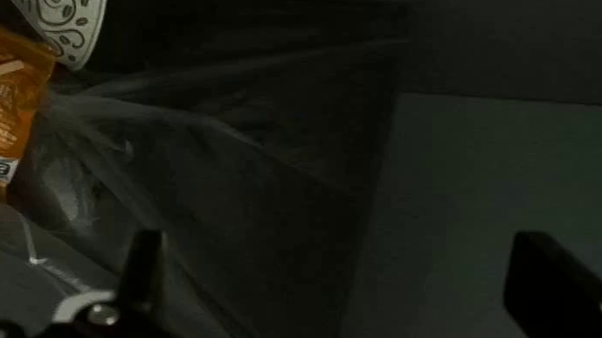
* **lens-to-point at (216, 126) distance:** 43.8 centimeters
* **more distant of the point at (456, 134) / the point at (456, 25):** the point at (456, 134)
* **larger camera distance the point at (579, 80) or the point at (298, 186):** the point at (579, 80)
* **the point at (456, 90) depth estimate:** 72.7 centimeters
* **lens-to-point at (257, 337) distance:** 49.0 centimeters
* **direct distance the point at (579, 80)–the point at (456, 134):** 13.0 centimeters
